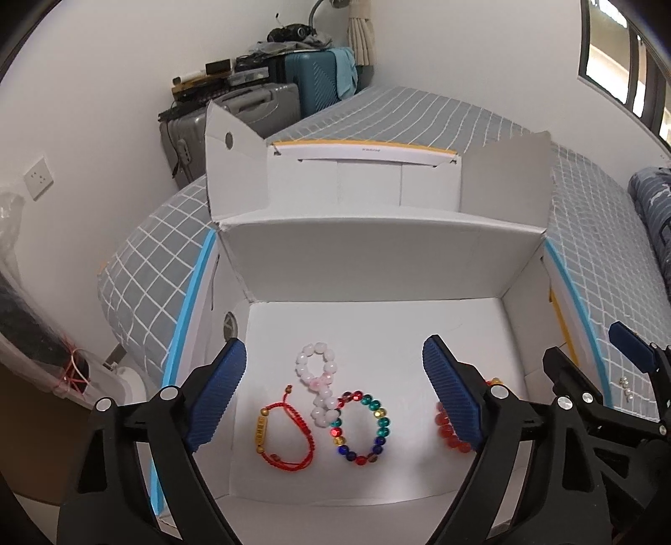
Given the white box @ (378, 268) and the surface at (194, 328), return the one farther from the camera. The white box @ (378, 268), it's more distant.
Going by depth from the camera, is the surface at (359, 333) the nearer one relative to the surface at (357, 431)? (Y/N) N
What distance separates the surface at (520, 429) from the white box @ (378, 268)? I'd say 8.3 inches.
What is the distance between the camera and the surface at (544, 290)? About 8.2 inches from the camera.
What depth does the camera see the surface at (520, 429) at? The depth is 1.9 inches.
